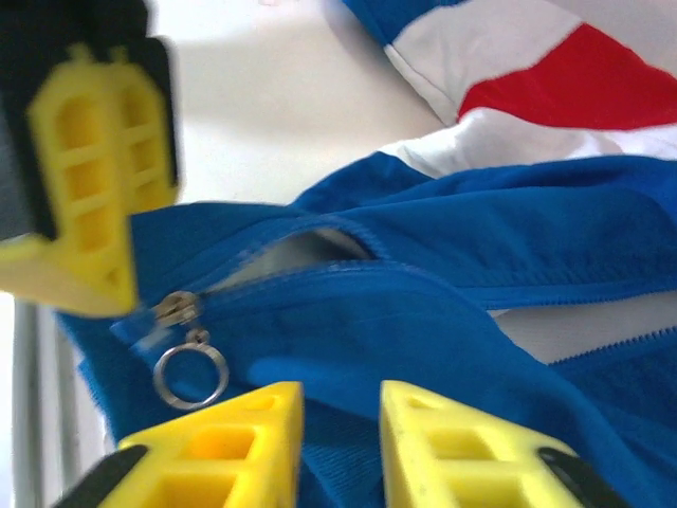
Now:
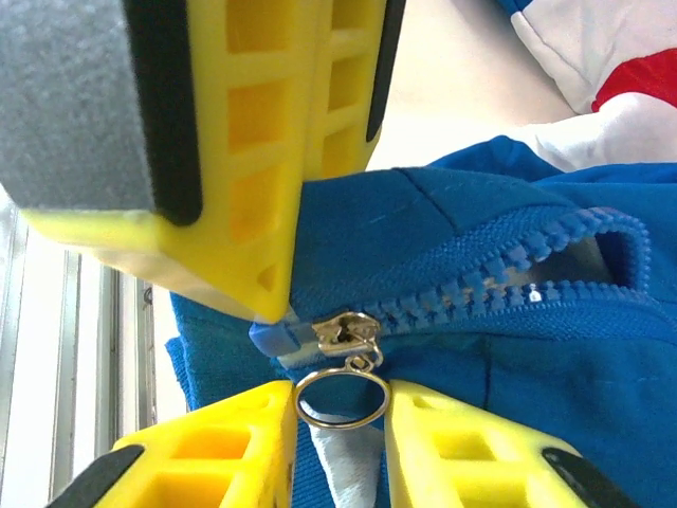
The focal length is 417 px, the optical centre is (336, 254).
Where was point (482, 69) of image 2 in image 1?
[365, 96]
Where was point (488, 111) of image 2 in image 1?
[370, 132]
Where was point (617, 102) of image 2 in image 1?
[469, 116]
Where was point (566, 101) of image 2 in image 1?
[439, 118]
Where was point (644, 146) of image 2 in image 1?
[496, 151]
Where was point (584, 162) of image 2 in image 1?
[450, 168]
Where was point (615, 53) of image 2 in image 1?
[467, 76]
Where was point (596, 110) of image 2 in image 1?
[459, 124]
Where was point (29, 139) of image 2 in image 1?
out of view
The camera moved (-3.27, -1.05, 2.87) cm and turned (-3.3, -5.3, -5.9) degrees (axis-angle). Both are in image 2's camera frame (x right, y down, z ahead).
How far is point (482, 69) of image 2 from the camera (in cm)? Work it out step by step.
Match in image 1: (365, 96)
Lens distortion: small
With the camera's turn undone = (365, 96) rotated by (3.3, 5.3, 5.9) degrees = (423, 72)
Parallax in x = 423 − 482 = -59 px
Pixels from centre = 423 − 336 = 87 px
Depth = (focal length × move right − pixels from centre × move ahead) ÷ parallax = (417 × (-3.27) − 87 × 2.87) ÷ (-59) = (-1363.59 − 249.69) ÷ (-59) = -1613.28 ÷ (-59) = 27.3 cm
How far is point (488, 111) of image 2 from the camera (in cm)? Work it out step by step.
Match in image 1: (370, 132)
Lens distortion: small
With the camera's turn undone = (370, 132) rotated by (3.3, 5.3, 5.9) degrees = (424, 110)
Parallax in x = 424 − 488 = -64 px
Pixels from centre = 424 − 336 = 88 px
Depth = (focal length × move right − pixels from centre × move ahead) ÷ parallax = (417 × (-3.27) − 88 × 2.87) ÷ (-64) = (-1363.59 − 252.56) ÷ (-64) = -1616.15 ÷ (-64) = 25.3 cm
